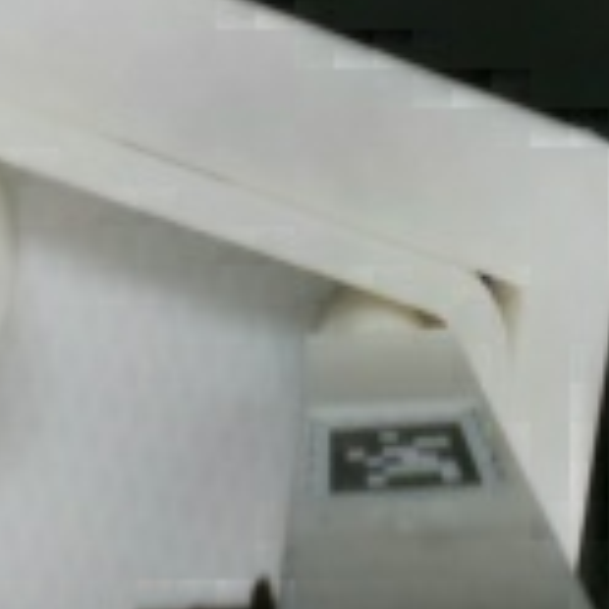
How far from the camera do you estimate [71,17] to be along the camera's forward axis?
156 mm

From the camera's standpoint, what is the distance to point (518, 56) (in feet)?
0.60

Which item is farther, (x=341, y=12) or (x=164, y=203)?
(x=341, y=12)

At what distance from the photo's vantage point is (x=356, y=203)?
15.9 cm

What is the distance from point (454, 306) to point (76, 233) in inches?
3.49

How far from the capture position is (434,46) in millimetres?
183

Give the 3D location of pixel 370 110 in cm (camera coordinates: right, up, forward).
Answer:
(1.3, 2.2, 15.7)

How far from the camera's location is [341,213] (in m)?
0.16

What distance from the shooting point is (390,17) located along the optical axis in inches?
7.17

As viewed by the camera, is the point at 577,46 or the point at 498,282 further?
the point at 577,46

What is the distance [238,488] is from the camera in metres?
0.19

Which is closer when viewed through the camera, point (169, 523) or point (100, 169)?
point (100, 169)

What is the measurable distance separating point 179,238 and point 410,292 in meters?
0.06

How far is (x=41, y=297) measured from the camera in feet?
0.62

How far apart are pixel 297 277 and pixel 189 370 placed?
2.9 centimetres

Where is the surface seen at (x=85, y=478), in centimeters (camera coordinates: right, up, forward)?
(-5.2, -2.4, 19.5)

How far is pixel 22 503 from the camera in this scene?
0.641 ft

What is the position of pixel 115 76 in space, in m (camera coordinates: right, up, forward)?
(-0.037, 0.025, 0.157)

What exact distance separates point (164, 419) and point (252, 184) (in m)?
0.05

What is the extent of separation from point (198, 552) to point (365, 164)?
74 millimetres
